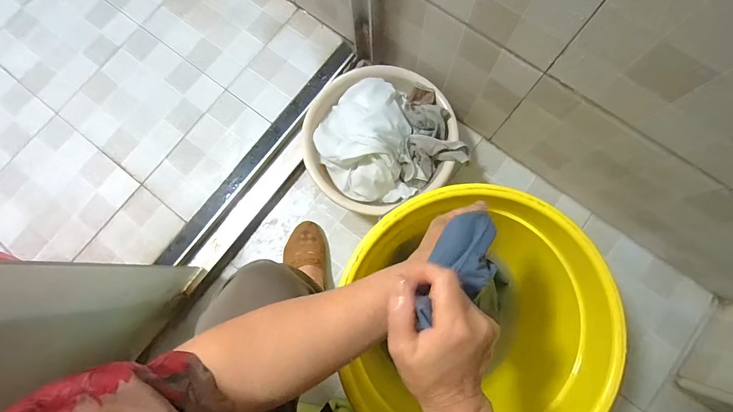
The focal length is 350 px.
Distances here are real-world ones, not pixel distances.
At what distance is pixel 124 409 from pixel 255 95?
0.745m

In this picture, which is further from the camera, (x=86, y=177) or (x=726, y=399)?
(x=86, y=177)

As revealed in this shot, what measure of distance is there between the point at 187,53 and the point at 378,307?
33.41 inches

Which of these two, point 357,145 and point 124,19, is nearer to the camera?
point 357,145

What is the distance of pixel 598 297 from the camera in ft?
1.508

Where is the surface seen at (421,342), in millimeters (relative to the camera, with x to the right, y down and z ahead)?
(43, 106, 271)

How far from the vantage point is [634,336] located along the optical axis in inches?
29.60

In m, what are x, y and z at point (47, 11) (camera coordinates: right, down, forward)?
(-0.808, -0.494, 0.882)

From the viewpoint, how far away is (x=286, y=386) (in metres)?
0.282

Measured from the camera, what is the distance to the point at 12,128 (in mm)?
822

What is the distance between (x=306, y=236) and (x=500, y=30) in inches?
20.71

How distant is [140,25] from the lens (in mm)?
879

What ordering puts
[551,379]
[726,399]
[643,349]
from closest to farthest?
[551,379] < [726,399] < [643,349]

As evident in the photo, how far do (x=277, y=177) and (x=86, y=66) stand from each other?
22.30 inches

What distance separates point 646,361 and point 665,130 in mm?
518

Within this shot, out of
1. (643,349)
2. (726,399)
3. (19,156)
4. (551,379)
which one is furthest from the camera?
(19,156)

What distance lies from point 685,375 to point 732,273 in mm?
225

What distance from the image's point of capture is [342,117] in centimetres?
73.5

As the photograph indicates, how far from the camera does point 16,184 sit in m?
0.791

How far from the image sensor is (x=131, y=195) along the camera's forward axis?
0.793 meters

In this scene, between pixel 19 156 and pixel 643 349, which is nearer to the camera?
pixel 643 349

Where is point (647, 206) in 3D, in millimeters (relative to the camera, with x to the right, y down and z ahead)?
(530, 2, 656)

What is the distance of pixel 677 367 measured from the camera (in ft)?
2.340
